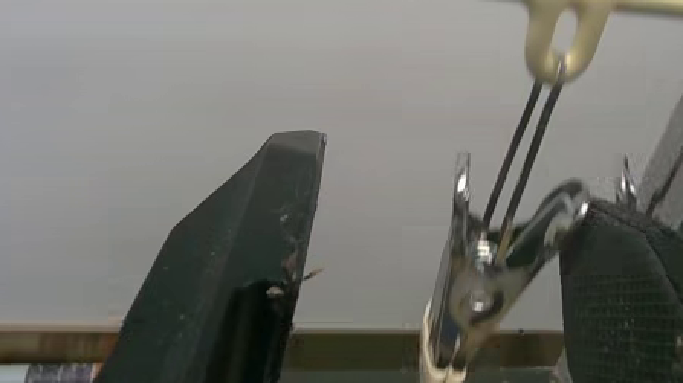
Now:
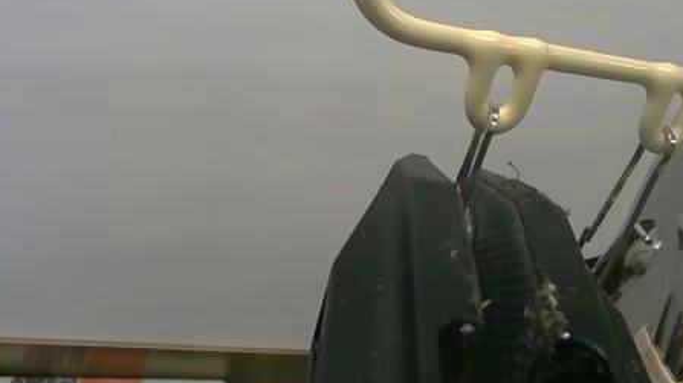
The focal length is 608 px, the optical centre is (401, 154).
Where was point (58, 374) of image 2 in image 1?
[74, 360]
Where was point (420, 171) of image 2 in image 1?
moved
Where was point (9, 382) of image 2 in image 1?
[26, 369]
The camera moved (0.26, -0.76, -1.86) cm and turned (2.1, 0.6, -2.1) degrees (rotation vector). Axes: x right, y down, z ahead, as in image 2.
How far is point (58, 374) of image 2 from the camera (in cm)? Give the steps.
In image 1: (74, 360)
Lens distortion: small
With the camera's turn undone = (74, 360) rotated by (-2.1, -0.6, 2.1) degrees = (54, 374)
Parallax in x = 54 - 58 = -4 px, too small to triangulate
Estimated depth ~ 90.3 cm
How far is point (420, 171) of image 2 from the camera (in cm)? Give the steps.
In image 1: it moved, so can't triangulate
Estimated depth ~ 8.5 cm
